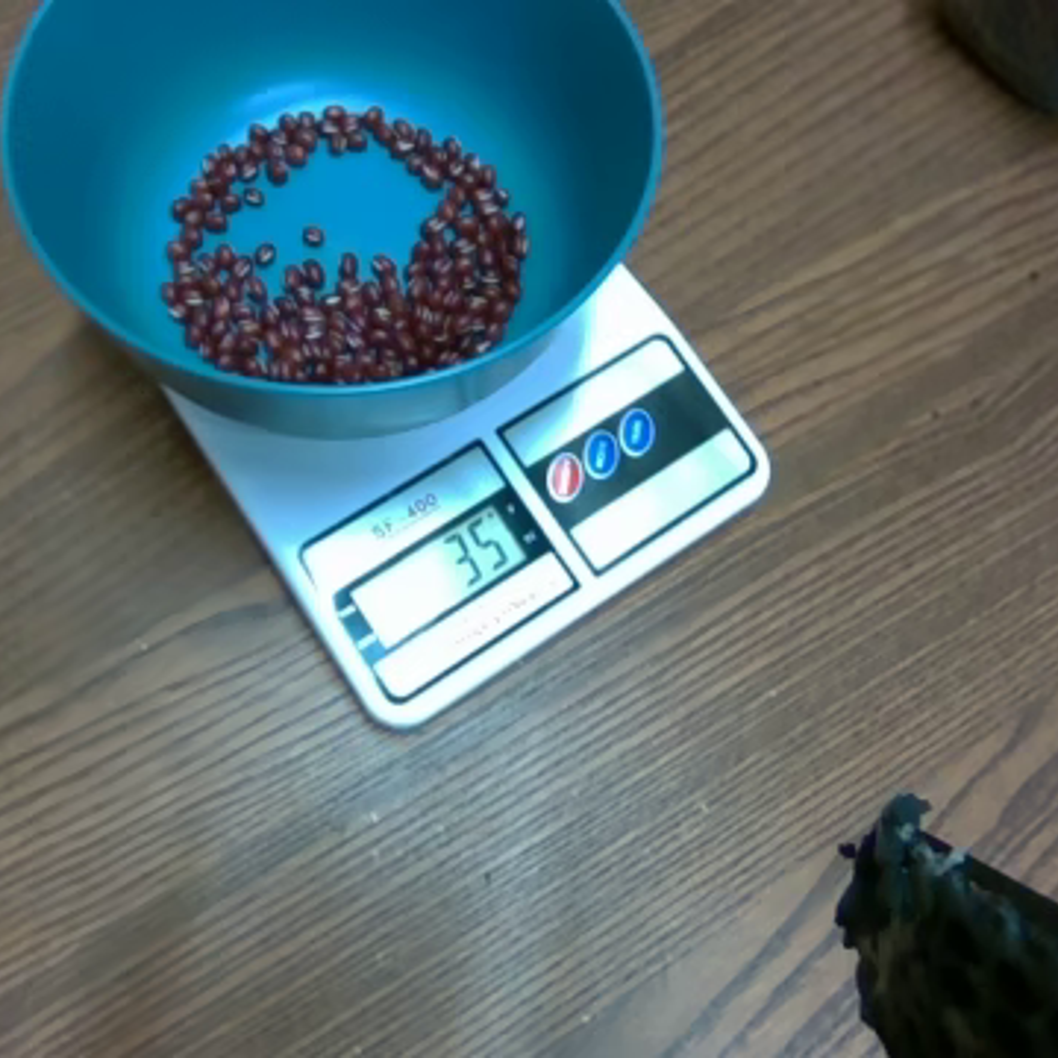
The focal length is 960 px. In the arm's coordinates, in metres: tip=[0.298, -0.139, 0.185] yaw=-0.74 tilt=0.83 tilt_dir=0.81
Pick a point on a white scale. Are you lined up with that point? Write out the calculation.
White scale: pixel (456, 530)
Going straight down, the gripper lands at: (389, 892)
Error right in the picture ≈ 0.019 m
Error up in the picture ≈ 0.104 m
Picture right, in the arm's axes = (cos(yaw), sin(yaw)) = (cos(-0.74), sin(-0.74)) = (0.738, -0.674)
Picture up, in the arm's axes = (-sin(yaw), cos(yaw)) = (0.674, 0.738)
Move = error right * picture right + error up * picture up = 0.019 * (0.738, -0.674) + 0.104 * (0.674, 0.738) = (0.084, 0.064) m
Goal = tip + move = (0.298, -0.139) + (0.084, 0.064) = (0.382, -0.075) m
Distance to move = sqrt(0.084^2 + 0.064^2) = 0.106 m
Lined up (within 0.02 m)? 0.106 >= 0.02, so no
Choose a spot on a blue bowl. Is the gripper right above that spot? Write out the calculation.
Blue bowl: pixel (151, 77)
Going straight down, the gripper lands at: (389, 892)
Error right in the picture ≈ -0.076 m
Error up in the picture ≈ 0.226 m
Picture right, in the arm's axes = (cos(yaw), sin(yaw)) = (cos(-0.74), sin(-0.74)) = (0.738, -0.674)
Picture up, in the arm's axes = (-sin(yaw), cos(yaw)) = (0.674, 0.738)
Move = error right * picture right + error up * picture up = -0.076 * (0.738, -0.674) + 0.226 * (0.674, 0.738) = (0.096, 0.218) m
Goal = tip + move = (0.298, -0.139) + (0.096, 0.218) = (0.394, 0.079) m
Distance to move = sqrt(0.096^2 + 0.218^2) = 0.238 m
Lined up (within 0.02 m)? 0.238 >= 0.02, so no
